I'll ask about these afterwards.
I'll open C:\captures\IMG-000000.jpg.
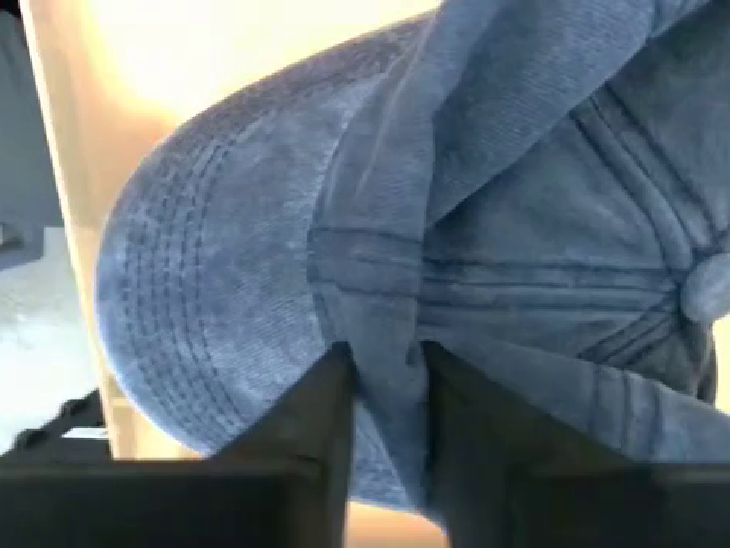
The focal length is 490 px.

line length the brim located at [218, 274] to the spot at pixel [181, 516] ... 0.083 meters
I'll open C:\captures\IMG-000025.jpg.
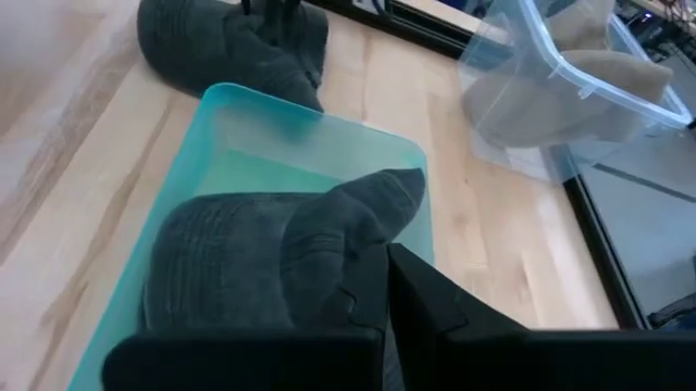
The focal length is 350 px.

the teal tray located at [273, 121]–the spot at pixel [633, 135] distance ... 0.381 meters
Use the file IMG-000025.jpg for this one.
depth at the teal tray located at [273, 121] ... 0.297 meters
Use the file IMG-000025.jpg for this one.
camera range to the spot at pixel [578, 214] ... 0.454 meters
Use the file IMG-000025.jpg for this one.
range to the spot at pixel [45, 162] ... 0.253 meters
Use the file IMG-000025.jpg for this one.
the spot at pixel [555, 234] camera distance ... 0.421 meters
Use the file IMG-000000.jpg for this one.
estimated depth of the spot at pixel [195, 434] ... 0.125 meters
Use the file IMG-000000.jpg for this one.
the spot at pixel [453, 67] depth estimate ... 0.084 meters
